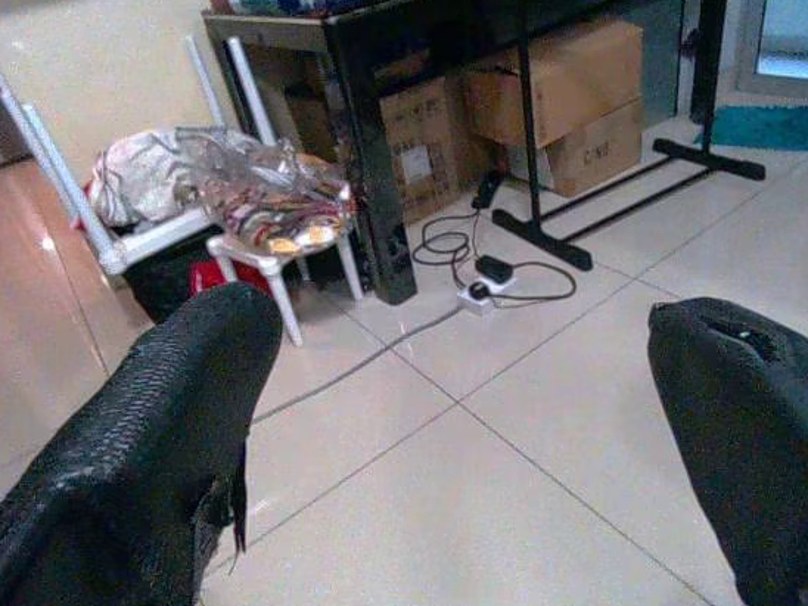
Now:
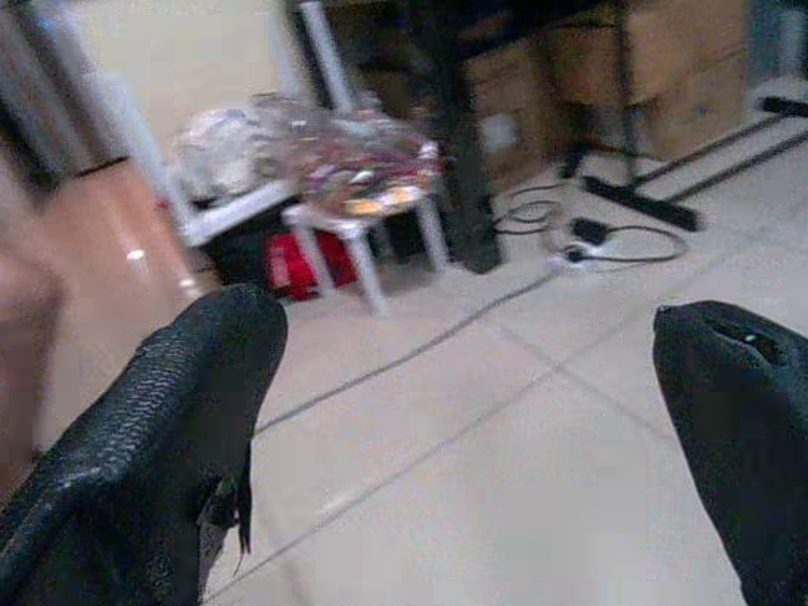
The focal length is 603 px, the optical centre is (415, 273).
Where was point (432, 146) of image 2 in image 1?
[348, 189]
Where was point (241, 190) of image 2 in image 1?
[162, 217]
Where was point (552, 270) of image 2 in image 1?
[458, 305]
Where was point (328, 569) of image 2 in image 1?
[240, 599]
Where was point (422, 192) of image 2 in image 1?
[337, 232]
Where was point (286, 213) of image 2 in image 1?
[208, 243]
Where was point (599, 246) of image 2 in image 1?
[501, 284]
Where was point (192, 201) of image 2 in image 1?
[111, 226]
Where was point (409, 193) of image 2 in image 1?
[325, 234]
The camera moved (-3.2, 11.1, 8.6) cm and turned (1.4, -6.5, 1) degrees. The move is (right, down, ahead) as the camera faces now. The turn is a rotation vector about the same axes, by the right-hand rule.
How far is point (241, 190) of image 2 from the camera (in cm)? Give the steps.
Match in image 1: (162, 217)
Lens distortion: small
Corrected for the turn = (162, 217) rotated by (-1.4, 6.5, -1) degrees = (239, 237)
Parallax in y = 237 - 190 = 47 px
Pixels from centre = 237 - 273 = -36 px
Depth = (focal length · move down - pixels from centre · move ahead) / parallax = (603 · 11.1 - (-36) · 8.6) / 47 = (6693.3 - (-309.6)) / 47 = 7002.9 / 47 = 149.0 cm
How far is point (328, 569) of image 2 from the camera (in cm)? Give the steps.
Match in image 1: (240, 599)
Lens distortion: small
Corrected for the turn = (240, 599) rotated by (-1.4, 6.5, -1) degrees = (316, 612)
Parallax in y = 612 - 569 = 43 px
Pixels from centre = 612 - 273 = 339 px
Depth = (focal length · move down - pixels from centre · move ahead) / parallax = (603 · 11.1 - 339 · 8.6) / 43 = (6693.3 - 2915.4) / 43 = 3777.9 / 43 = 87.9 cm
